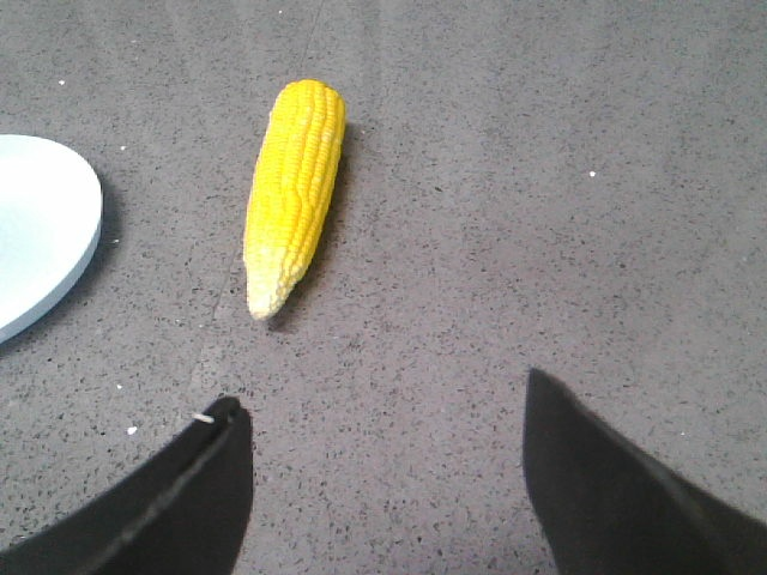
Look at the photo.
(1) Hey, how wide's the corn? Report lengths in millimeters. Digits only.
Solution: 44
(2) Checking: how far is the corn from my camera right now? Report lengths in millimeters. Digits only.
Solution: 353
